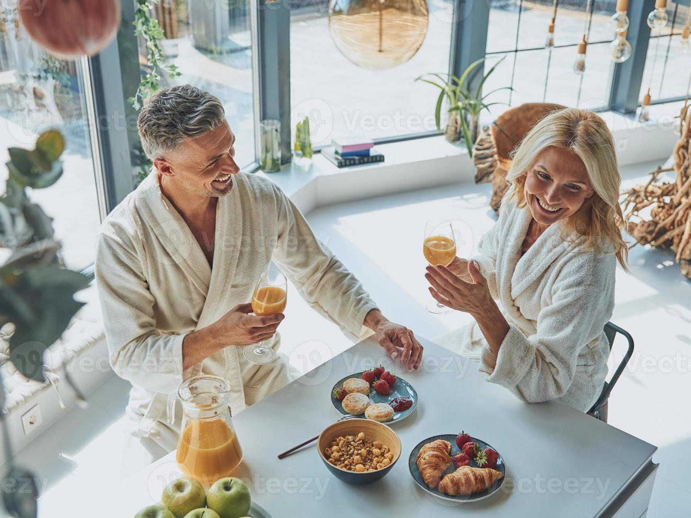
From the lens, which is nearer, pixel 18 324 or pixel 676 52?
pixel 18 324

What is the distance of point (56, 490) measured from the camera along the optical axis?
2234mm

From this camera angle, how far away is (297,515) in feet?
4.22

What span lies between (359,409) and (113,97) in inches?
73.0

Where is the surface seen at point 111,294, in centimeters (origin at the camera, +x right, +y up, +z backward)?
(-58, -9, -167)

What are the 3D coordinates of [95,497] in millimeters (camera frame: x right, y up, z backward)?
(-503, -479, -1345)

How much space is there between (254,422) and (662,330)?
2600 millimetres

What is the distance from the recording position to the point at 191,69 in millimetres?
3617

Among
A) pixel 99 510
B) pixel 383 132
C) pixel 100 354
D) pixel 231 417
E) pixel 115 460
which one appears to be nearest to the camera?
pixel 99 510

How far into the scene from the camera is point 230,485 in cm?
114

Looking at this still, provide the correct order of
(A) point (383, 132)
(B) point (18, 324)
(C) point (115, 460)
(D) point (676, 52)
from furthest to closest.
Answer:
(D) point (676, 52) > (A) point (383, 132) > (C) point (115, 460) > (B) point (18, 324)

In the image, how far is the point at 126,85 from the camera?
2771mm

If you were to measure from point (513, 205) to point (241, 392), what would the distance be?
1.03m

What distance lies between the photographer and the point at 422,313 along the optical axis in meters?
3.47

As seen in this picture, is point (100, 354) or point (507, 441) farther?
point (100, 354)

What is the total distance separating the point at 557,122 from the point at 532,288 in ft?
1.60

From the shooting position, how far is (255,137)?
4407 millimetres

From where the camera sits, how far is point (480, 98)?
5.16m

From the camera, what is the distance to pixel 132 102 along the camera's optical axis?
9.26 feet

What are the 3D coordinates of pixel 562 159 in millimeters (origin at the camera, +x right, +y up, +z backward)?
(581, 265, -1785)

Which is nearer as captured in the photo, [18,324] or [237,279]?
[18,324]

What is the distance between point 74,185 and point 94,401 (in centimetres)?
234

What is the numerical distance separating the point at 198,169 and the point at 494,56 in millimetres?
4001
